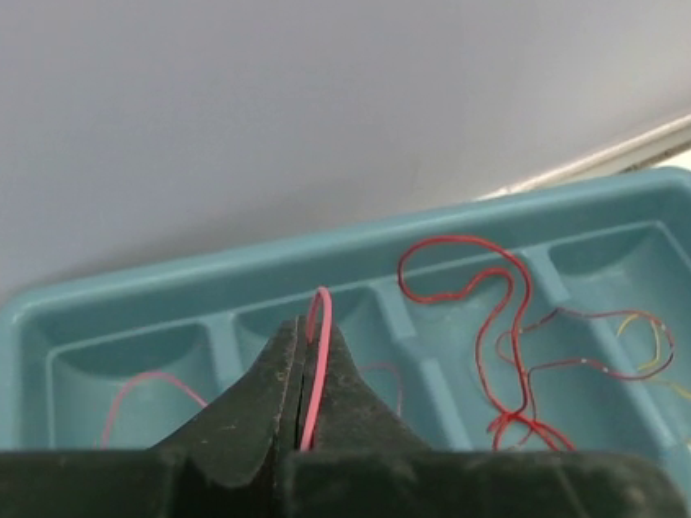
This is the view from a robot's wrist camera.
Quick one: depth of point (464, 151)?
about 52.5 centimetres

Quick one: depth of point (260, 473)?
about 6.8 centimetres

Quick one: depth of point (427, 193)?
about 54.3 centimetres

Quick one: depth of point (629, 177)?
about 48.5 centimetres

